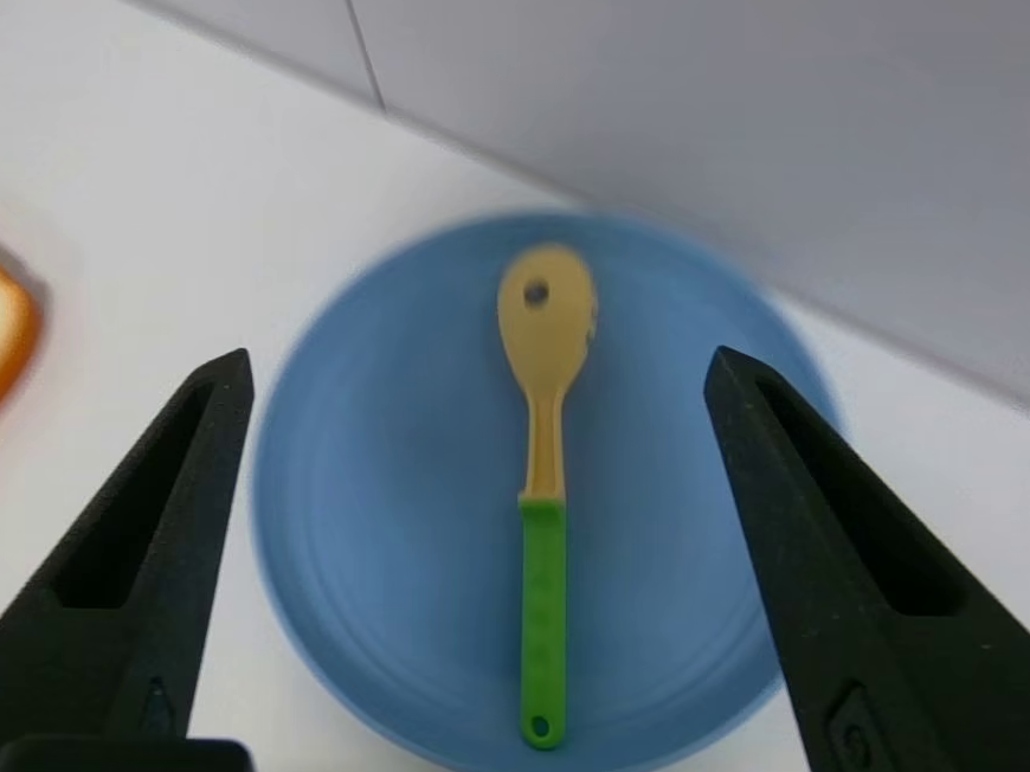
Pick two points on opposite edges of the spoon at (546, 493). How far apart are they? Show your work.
Physical span ≈ 18.7 cm
Edges: (546, 244), (546, 748)
Apparent span = 748 - 244 = 504 px
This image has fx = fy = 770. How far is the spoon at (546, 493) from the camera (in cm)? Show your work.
Depth = focal length × physical span / apparent span = 770 × 18.7 / 504 = 28.6 cm
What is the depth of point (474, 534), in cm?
28.6
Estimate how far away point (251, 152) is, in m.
0.385
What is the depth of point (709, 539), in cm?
27.3
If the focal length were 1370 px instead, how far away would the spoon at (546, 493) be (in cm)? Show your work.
Depth = focal length × physical span / apparent span = 1370 × 18.7 / 504 = 50.8 cm
